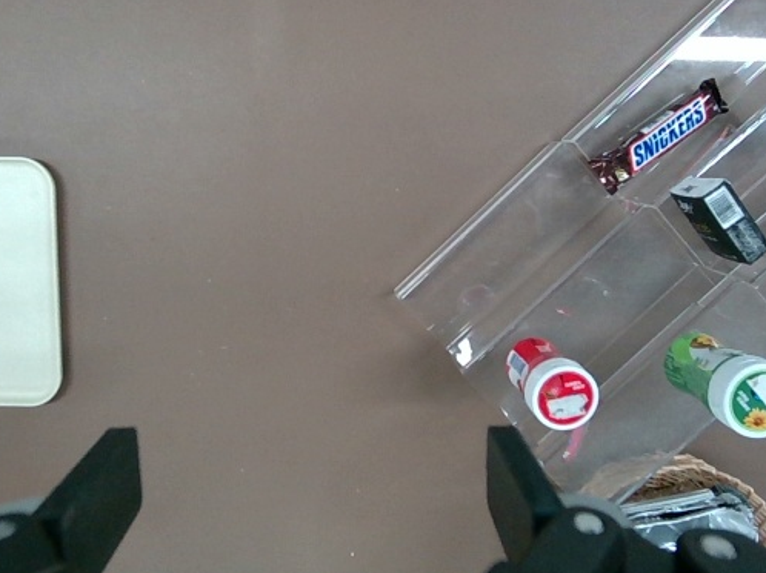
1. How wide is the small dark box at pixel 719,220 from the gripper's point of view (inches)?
1.6
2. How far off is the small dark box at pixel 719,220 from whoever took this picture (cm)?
47.5
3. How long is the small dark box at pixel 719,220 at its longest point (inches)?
3.1
